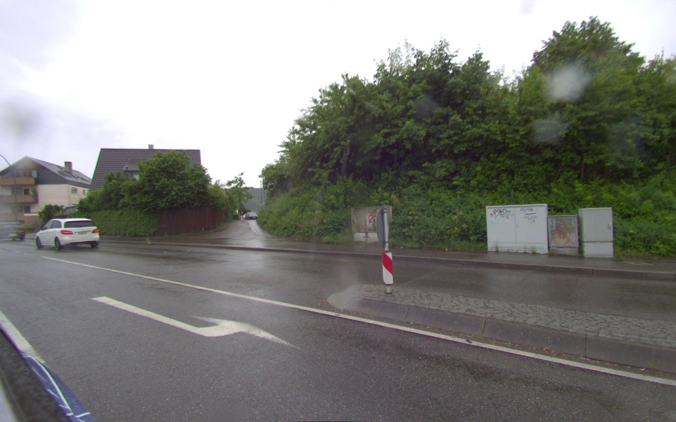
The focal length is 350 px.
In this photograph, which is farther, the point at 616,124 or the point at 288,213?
the point at 288,213

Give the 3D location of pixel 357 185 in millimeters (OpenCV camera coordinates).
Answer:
(1242, -1186, 17324)

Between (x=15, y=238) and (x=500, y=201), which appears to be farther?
(x=15, y=238)

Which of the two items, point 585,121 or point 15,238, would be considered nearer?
point 585,121

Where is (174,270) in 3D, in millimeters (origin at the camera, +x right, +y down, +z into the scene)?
(-4515, 1684, 10012)

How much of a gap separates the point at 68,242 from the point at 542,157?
21350 millimetres

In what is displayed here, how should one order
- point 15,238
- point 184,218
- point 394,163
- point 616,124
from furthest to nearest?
point 15,238, point 184,218, point 394,163, point 616,124

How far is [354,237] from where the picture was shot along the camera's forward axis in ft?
51.8

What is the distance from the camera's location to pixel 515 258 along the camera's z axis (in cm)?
1161

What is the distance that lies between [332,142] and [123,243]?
1354 cm

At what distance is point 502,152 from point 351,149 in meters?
7.09

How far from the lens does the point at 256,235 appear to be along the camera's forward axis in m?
21.4

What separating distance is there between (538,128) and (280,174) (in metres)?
20.2

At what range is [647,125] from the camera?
40.7 ft

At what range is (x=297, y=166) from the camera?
21.9 m

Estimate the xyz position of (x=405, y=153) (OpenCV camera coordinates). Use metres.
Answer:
(3.46, -2.62, 16.73)

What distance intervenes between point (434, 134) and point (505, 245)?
609cm

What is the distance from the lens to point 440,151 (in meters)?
17.3

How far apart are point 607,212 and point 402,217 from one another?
6.61 meters

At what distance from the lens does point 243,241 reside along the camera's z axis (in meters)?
18.5

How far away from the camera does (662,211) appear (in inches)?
444

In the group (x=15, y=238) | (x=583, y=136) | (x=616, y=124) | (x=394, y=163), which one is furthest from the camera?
(x=15, y=238)

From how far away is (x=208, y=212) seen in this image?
24.4 meters
